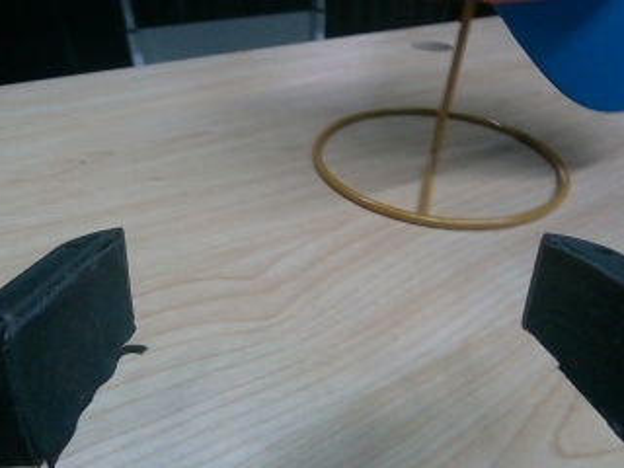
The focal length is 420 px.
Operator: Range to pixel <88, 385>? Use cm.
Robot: Close to 7.5 cm.
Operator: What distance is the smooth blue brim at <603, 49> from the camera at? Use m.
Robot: Depth: 0.221 m.
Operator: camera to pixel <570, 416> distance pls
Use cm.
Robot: I'd say 14.5 cm.
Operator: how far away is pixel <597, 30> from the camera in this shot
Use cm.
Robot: Estimated at 21.6 cm.
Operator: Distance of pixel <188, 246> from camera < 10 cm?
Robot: No
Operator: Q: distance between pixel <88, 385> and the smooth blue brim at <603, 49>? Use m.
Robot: 0.267 m or so.
